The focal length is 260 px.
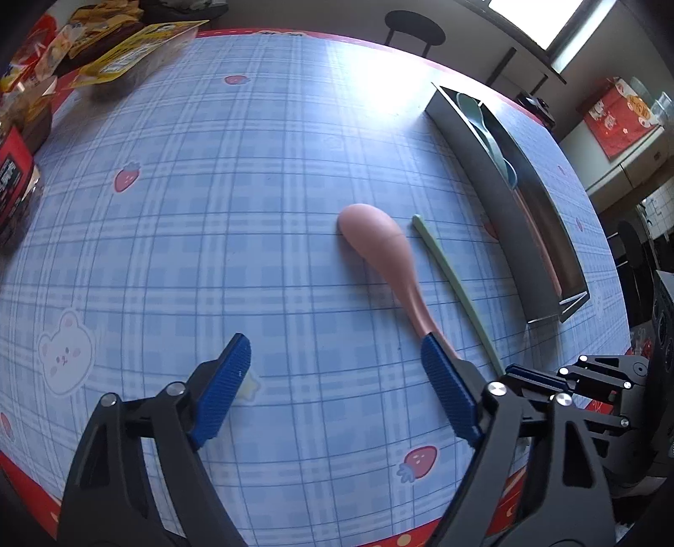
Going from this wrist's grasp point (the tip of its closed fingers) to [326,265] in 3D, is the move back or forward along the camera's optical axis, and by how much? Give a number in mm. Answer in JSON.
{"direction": "forward", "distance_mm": 29}

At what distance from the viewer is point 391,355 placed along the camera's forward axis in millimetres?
148

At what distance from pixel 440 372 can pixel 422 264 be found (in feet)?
0.329

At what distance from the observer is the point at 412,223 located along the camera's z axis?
18.9 centimetres

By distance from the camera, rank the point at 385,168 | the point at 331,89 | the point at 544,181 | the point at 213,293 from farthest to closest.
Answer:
the point at 544,181, the point at 331,89, the point at 385,168, the point at 213,293

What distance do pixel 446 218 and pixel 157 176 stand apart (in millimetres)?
233

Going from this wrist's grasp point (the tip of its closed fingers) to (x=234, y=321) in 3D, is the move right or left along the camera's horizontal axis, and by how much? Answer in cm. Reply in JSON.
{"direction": "left", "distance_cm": 5.7}

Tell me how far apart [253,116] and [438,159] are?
0.182 m

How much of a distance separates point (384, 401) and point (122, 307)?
0.553 feet

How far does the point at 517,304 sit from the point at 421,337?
114mm

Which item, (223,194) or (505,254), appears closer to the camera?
(223,194)

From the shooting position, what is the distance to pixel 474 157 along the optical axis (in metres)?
0.216

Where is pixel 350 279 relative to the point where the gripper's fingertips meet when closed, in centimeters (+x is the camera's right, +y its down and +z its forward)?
(0.8, -2.9, 2.9)

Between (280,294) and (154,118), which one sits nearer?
(280,294)

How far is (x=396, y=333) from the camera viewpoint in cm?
15.4

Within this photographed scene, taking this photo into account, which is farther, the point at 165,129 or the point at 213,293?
the point at 165,129

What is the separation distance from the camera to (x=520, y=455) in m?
0.137

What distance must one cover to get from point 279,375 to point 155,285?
91mm

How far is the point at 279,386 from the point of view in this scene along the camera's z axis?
12.7 centimetres

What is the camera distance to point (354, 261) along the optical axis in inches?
6.50

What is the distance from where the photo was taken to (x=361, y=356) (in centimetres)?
14.4

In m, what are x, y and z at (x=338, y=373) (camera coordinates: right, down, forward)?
(0.001, 0.058, 0.137)

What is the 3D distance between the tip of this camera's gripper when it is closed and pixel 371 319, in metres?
0.032

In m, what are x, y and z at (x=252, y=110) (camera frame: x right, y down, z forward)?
(-0.078, -0.147, 0.196)

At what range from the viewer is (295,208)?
169 mm

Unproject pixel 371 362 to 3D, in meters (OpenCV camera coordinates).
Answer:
(0.020, 0.054, 0.144)

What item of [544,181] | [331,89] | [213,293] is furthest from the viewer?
[544,181]
